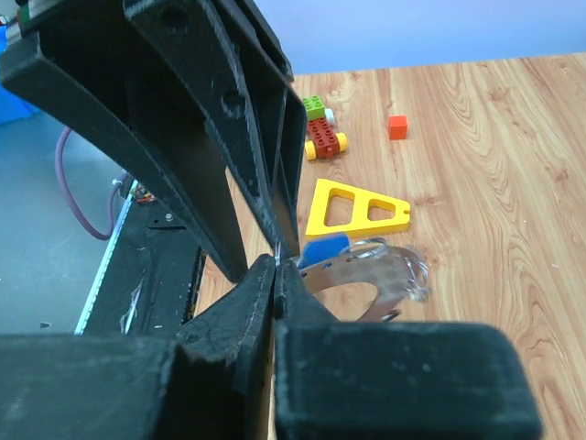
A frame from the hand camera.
Depth estimate for the spot at pixel 461,23, please. Answer in cm. Answer: 69.3 centimetres
How far is the spot at pixel 15,166 from me, looking through this camera? Answer in cm. Answer: 66.4 centimetres
Estimate the depth separation of the spot at pixel 371,89 relative to the spot at pixel 91,80. Answer in cm. Answer: 55.0 centimetres
Please tell me the depth of the spot at pixel 187,70 as seen from the camera. Answer in cm. Answer: 12.3 centimetres
How far into the scene is the spot at pixel 119,25, counting from the camera? Answer in cm. Answer: 12.3 centimetres
I'd like the distance from the camera to the spot at pixel 59,418. Answer in cm. Answer: 3.0 centimetres
What's the distance between the spot at pixel 371,89 and the spot at pixel 91,80? Answer in cm. Answer: 61.3 centimetres
